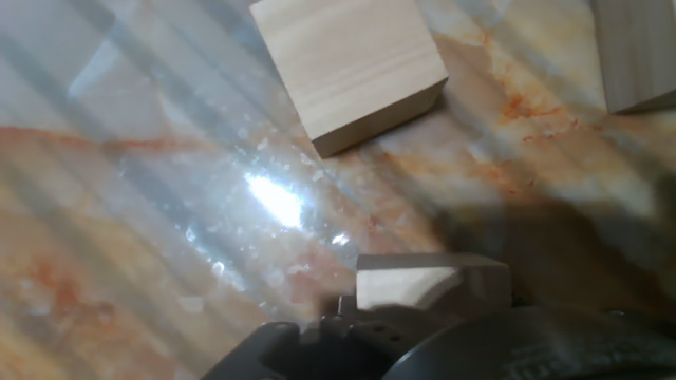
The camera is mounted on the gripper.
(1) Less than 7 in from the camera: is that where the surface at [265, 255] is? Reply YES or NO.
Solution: NO.
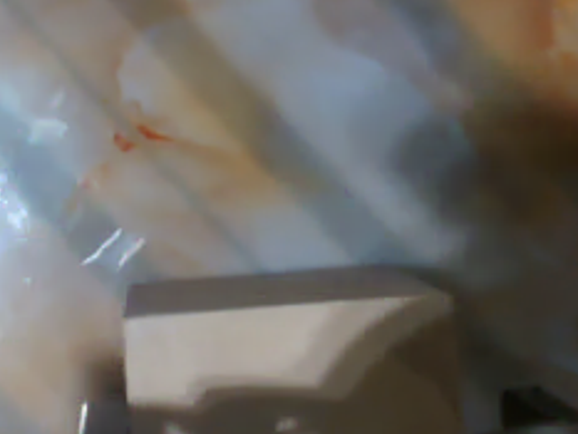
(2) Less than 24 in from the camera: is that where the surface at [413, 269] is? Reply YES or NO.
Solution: YES.
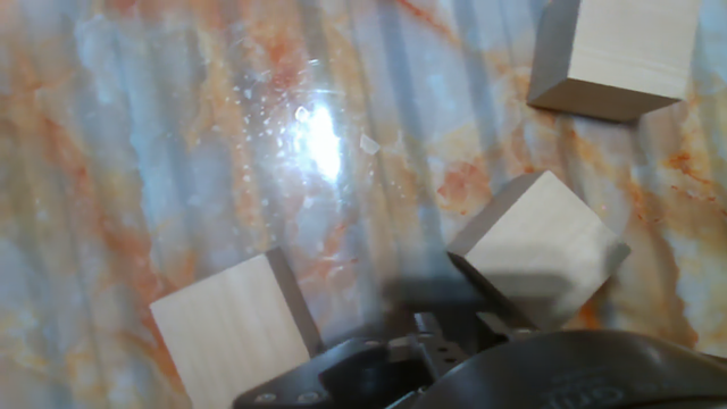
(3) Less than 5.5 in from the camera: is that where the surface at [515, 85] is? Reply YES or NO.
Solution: NO.
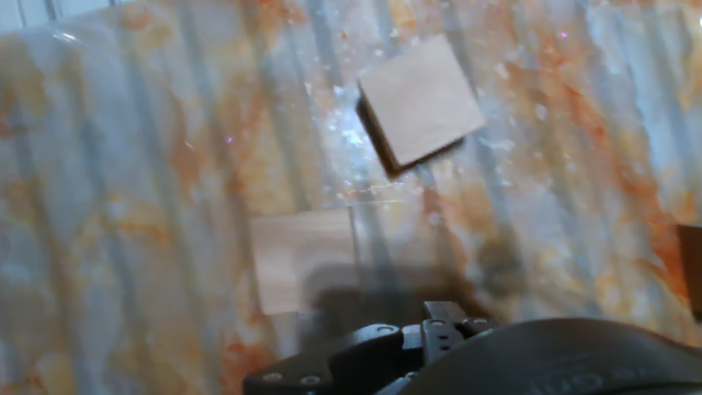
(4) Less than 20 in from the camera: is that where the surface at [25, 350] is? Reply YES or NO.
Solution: YES.
